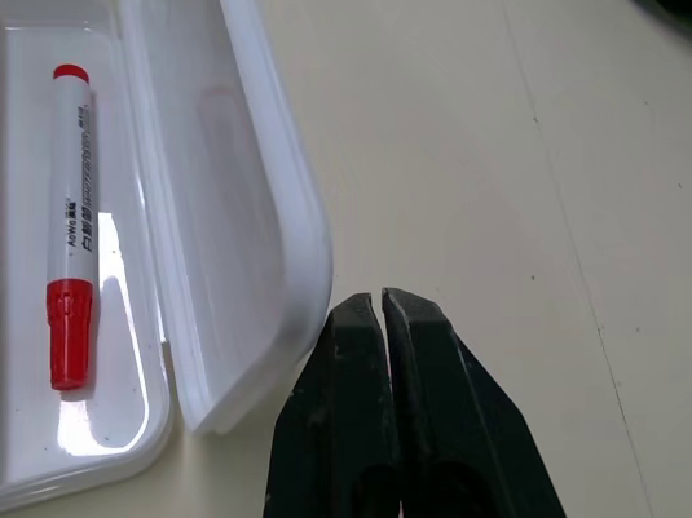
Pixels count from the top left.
Query: Depth of point (53, 63) from the viewer?
Result: Approximately 20.4 cm
Query: Depth of point (104, 107) from the viewer?
Result: Approximately 20.0 cm
Query: Depth of point (163, 129) from the viewer?
Result: Approximately 18.2 cm
Query: Depth of point (145, 202) from the viewer?
Result: Approximately 18.3 cm
Query: Depth of point (264, 132) from the viewer?
Result: Approximately 8.2 cm
Query: Depth of point (268, 58) from the viewer?
Result: Approximately 9.1 cm
